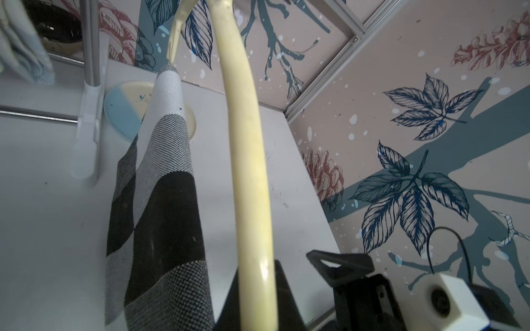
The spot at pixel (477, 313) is 36.3 cm above the table.
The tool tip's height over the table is 32.7 cm.
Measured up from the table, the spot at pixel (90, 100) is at 4.3 cm.
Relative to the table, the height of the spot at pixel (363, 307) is 26.0 cm.
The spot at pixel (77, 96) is 0.0 cm above the table.
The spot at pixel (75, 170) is 3.9 cm above the table.
